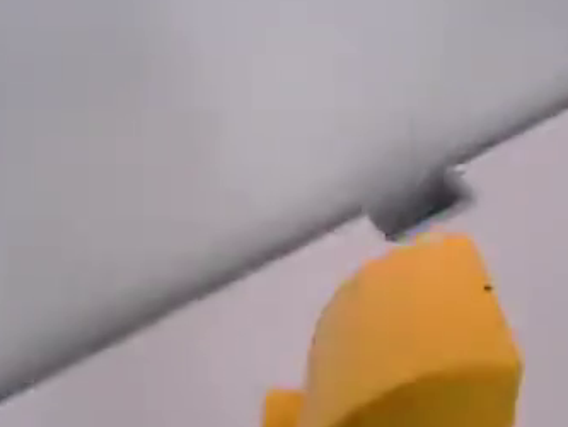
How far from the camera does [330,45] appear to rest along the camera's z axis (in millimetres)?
354

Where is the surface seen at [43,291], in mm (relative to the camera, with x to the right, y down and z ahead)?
(-134, 44, 383)

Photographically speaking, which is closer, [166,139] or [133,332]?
[166,139]

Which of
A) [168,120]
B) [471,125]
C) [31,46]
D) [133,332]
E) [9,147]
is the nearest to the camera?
[31,46]

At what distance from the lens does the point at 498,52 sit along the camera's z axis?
16.45 inches

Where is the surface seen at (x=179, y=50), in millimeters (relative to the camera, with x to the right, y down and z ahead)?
(-47, -73, 318)

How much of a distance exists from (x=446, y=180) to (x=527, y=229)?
2.56 inches

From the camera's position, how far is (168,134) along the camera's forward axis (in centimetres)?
34.7

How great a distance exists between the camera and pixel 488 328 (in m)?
0.059

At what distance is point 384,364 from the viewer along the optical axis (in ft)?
0.196

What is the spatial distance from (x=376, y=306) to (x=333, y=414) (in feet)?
0.055

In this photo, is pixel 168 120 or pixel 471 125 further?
pixel 471 125

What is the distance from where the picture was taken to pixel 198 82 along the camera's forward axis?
1.098 feet

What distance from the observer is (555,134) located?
446 mm

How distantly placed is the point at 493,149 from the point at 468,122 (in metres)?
0.025

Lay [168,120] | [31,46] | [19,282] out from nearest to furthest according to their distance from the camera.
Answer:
1. [31,46]
2. [168,120]
3. [19,282]

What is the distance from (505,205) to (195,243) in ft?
0.645

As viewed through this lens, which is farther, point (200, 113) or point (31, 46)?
point (200, 113)

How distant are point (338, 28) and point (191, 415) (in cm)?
22.2

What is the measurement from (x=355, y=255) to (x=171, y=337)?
12.2 centimetres

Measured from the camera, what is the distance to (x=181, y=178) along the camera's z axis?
37.2 centimetres

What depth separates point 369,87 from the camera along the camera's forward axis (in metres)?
0.389

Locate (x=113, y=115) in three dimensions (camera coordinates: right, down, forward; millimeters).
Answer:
(-79, -45, 325)
